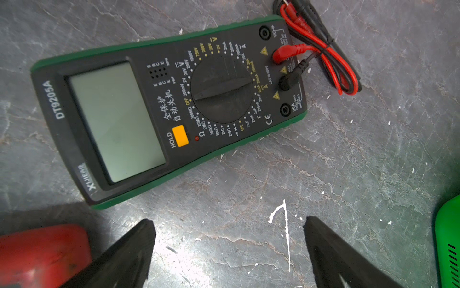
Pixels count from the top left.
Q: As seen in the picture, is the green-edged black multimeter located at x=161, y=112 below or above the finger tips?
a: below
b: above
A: b: above
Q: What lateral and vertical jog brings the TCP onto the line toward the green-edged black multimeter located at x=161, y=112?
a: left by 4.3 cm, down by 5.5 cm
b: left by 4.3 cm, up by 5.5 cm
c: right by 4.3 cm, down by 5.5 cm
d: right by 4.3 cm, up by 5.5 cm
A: b: left by 4.3 cm, up by 5.5 cm
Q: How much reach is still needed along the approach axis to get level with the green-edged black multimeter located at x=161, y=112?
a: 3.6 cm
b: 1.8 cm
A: a: 3.6 cm
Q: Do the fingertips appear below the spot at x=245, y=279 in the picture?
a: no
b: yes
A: a: no
